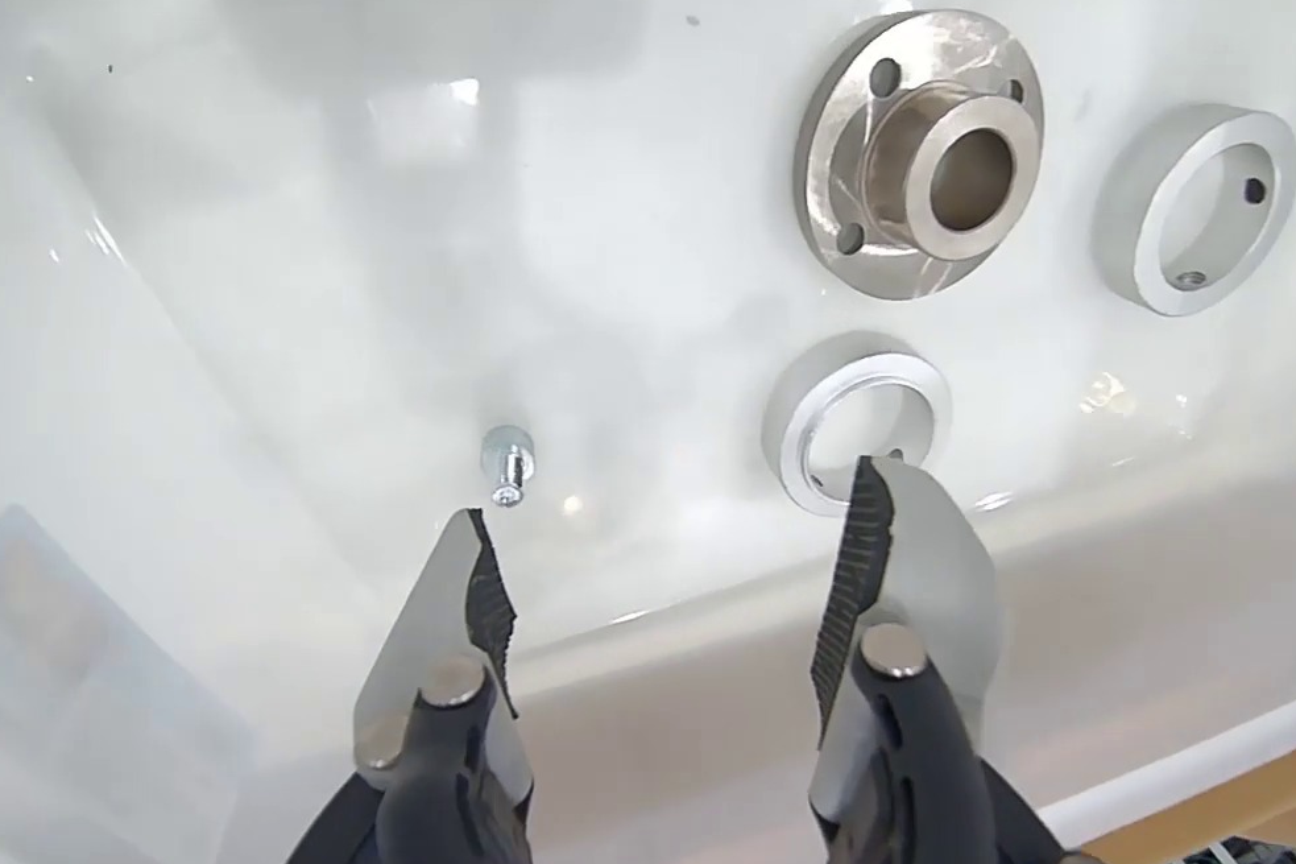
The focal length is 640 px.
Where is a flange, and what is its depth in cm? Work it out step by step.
Position in the image: (922, 131)
Endpoints: (796, 154), (1039, 154)
Size in pixels = 1039 - 796 = 243 px
True size ≈ 4.8 cm
Distance from the camera = focal length · true size / size in pixels = 640 · 4.8 / 243 = 12.6 cm
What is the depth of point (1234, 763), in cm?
14.8
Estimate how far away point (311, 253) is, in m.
0.120
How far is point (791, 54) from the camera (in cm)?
12.0
